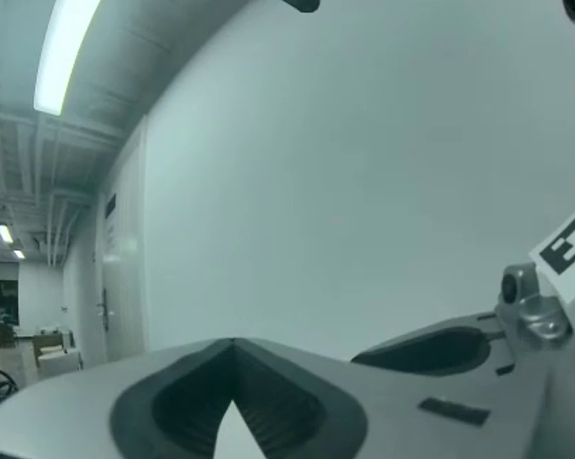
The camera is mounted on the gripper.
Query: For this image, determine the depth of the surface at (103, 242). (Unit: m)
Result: 1.176 m.
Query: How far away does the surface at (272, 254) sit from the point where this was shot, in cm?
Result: 46.7 cm.
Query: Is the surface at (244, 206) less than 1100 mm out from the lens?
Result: Yep.
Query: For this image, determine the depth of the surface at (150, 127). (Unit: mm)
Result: 895 mm.
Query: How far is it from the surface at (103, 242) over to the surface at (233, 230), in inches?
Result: 53.4 in.
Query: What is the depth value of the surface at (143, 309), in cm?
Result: 72.4 cm.
